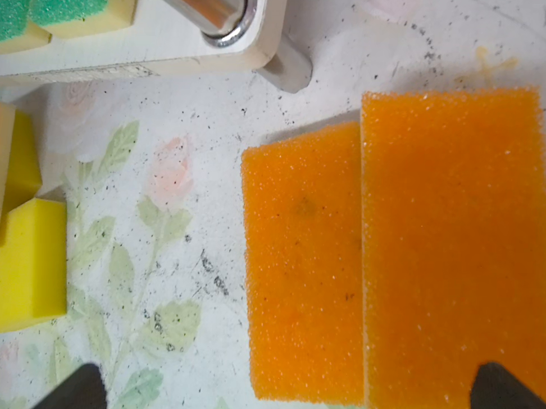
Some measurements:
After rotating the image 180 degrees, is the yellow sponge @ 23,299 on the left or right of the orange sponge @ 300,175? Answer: Right.
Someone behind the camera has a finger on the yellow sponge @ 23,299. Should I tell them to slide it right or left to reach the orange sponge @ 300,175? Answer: Right.
